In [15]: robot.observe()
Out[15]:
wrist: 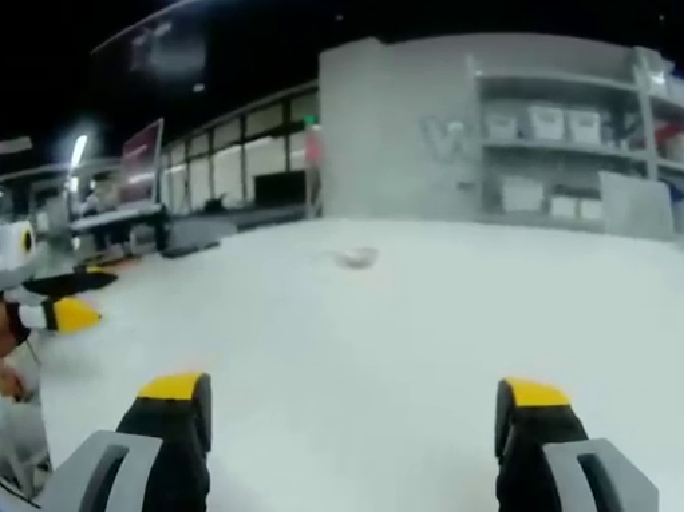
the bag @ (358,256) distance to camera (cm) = 48
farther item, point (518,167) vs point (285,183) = point (285,183)
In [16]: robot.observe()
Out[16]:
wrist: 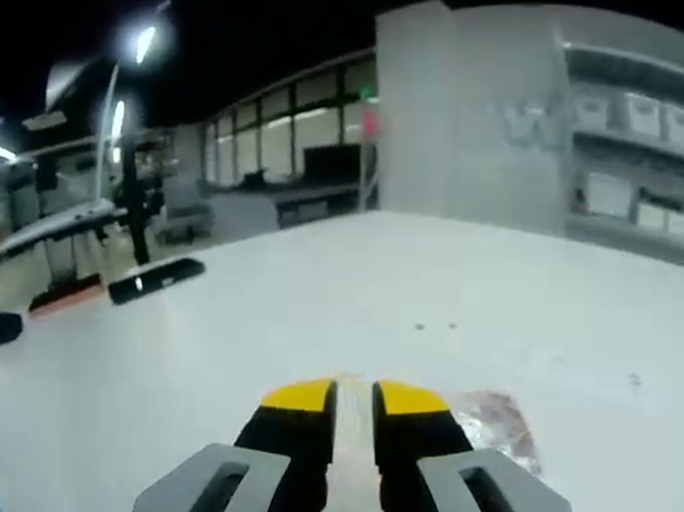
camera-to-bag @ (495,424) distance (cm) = 14
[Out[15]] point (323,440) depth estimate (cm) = 14
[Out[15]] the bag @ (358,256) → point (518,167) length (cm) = 290
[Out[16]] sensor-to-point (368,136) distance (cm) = 243
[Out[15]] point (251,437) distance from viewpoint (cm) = 13
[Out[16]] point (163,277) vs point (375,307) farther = point (163,277)
